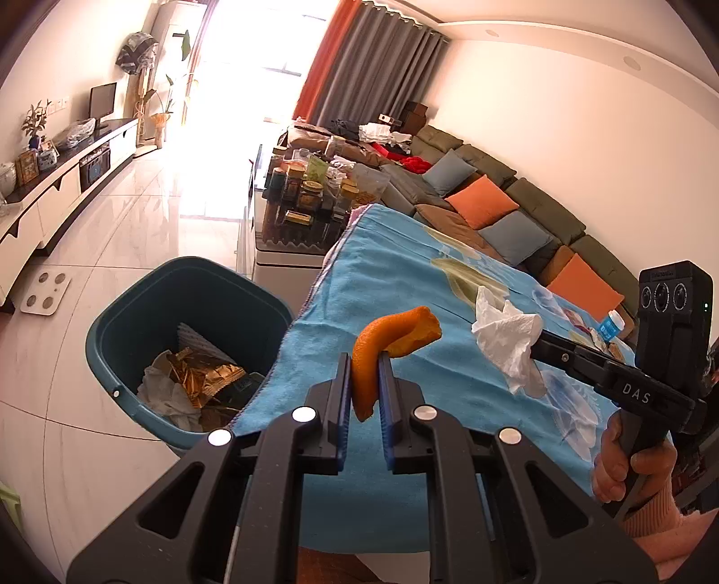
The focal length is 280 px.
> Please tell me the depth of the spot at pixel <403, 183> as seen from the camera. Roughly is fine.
Maybe 1.95 m.
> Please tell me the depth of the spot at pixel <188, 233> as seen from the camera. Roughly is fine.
Maybe 1.30 m.
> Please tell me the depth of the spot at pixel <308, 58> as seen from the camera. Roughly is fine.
Maybe 2.44 m.
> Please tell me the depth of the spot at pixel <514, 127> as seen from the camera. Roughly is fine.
Maybe 1.91 m.
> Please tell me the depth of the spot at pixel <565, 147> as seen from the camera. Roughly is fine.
Maybe 1.49 m.
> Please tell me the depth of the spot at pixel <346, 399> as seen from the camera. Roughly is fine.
Maybe 0.09 m.
